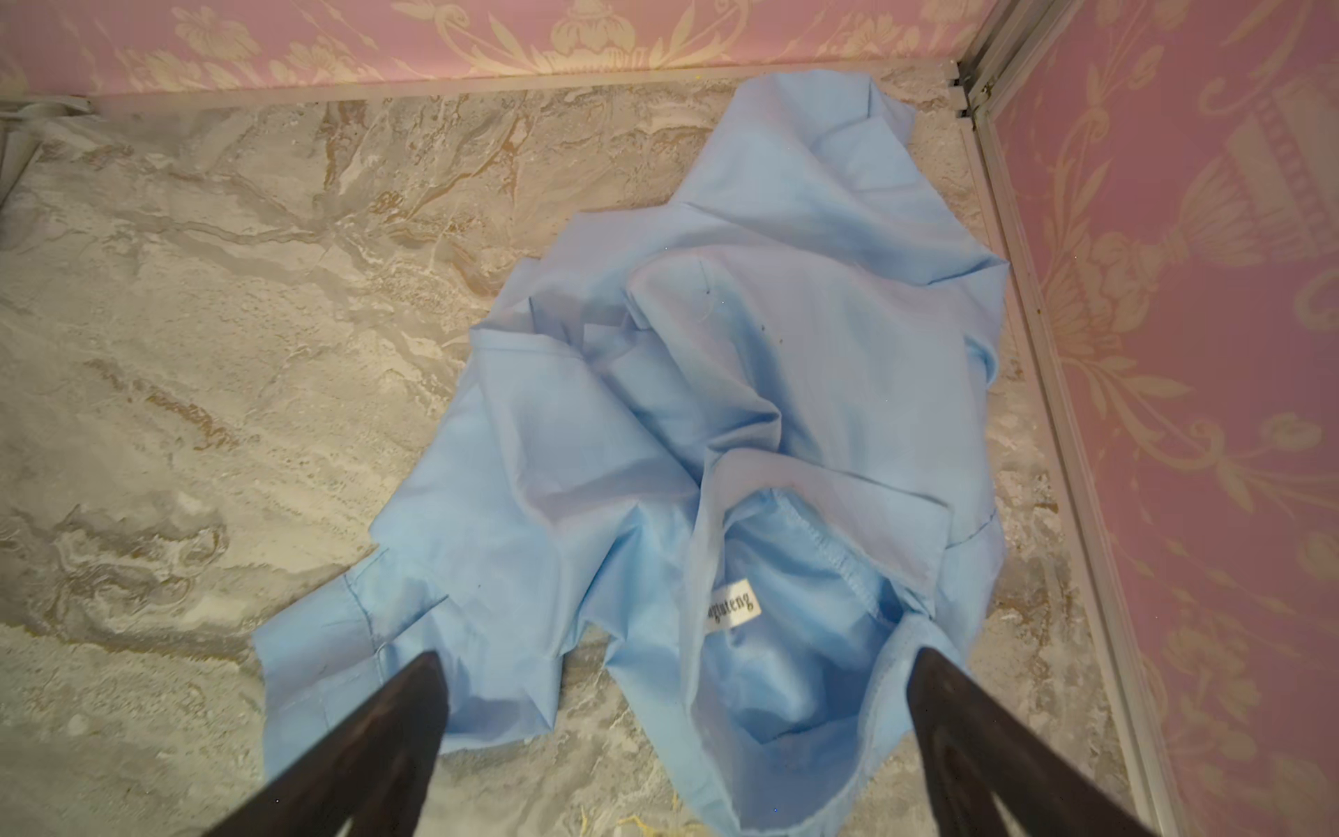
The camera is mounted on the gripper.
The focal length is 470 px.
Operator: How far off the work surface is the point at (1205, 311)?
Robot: Its height is 4.9 cm.
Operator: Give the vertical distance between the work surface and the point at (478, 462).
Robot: It's 4.6 cm up.
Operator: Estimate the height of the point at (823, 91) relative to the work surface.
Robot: Its height is 3.2 cm.
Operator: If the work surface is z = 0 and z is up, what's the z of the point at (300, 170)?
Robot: Its height is 0.0 cm.
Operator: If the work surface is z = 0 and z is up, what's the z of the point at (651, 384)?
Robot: Its height is 6.2 cm.
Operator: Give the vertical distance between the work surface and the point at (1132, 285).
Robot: It's 1.8 cm up.
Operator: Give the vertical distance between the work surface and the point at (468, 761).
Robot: Its height is 0.0 cm.
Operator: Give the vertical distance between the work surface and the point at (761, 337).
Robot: It's 9.7 cm up.
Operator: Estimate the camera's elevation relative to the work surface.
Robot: The camera is at 29.0 cm.
